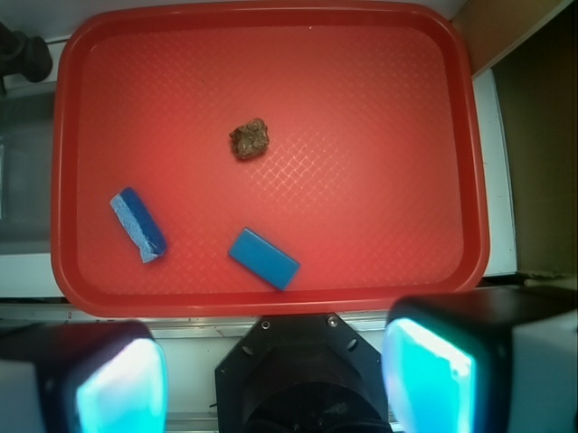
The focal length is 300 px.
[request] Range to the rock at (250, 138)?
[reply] 0.264 m
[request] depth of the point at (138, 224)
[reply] 0.238 m
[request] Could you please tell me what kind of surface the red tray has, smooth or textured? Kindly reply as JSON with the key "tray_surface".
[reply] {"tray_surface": "textured"}
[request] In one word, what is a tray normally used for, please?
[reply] Carrying
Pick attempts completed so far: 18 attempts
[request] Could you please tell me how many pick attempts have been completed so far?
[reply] 18 attempts
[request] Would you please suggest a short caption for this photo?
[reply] Three small objects on a red tray
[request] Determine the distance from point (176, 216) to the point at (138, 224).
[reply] 0.033 m
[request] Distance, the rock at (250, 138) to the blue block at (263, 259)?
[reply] 0.107 m
